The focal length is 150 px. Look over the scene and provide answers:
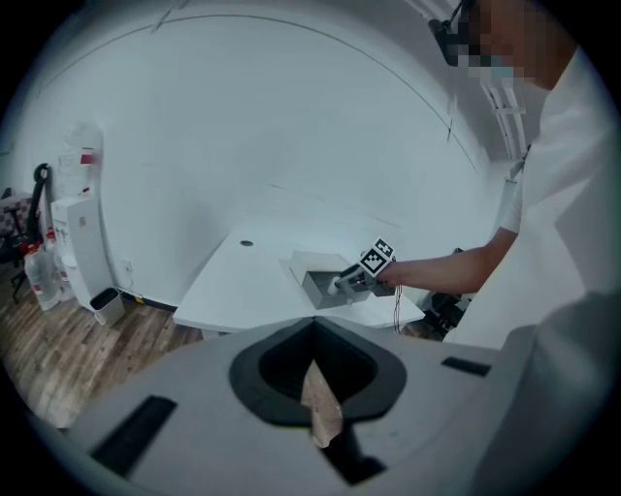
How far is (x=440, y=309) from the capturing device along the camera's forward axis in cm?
131.2

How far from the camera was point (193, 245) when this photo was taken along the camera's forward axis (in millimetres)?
711

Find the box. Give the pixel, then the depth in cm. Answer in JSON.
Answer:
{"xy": [325, 288], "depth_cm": 43.6}

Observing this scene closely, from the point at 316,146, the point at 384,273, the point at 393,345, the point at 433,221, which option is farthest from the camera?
the point at 433,221

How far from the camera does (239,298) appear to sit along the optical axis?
36.4 centimetres

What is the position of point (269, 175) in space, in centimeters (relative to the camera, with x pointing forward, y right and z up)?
(69.2, -21.5, 36.6)

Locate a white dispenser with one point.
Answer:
(79, 243)

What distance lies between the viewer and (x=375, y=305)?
0.52 meters

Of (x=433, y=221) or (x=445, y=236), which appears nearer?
(x=433, y=221)

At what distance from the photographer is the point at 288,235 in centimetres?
83.8

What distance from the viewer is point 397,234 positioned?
1038mm

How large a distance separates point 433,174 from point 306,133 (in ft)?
3.46

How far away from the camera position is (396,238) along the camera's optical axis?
105.0cm

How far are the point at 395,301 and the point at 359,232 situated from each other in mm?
504

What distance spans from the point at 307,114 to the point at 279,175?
36.3 centimetres

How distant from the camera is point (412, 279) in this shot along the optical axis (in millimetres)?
337

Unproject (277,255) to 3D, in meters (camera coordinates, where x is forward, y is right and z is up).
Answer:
(0.675, -0.156, -0.039)

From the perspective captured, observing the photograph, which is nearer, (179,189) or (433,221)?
(179,189)

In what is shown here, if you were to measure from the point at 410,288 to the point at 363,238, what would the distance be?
1.01 metres
